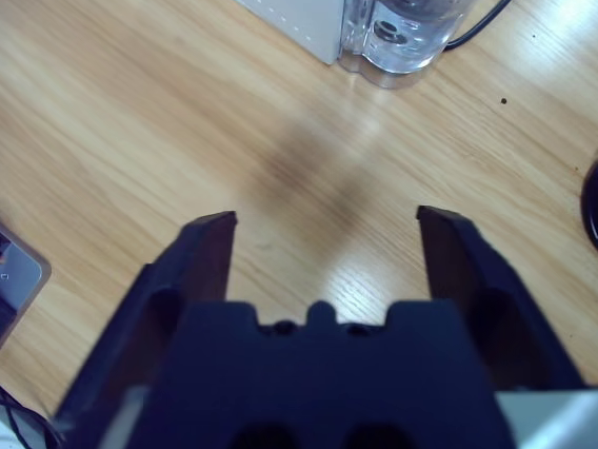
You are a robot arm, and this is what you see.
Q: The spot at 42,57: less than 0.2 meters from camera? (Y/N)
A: N.
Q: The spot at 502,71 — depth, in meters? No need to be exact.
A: It's 0.25 meters away.
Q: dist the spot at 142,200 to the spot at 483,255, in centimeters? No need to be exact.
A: Close to 26 centimeters.
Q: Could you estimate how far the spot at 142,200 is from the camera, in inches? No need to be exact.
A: The depth is 11 inches.
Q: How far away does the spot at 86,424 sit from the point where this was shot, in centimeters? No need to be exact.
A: 5 centimeters.
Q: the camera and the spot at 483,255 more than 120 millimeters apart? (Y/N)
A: N.
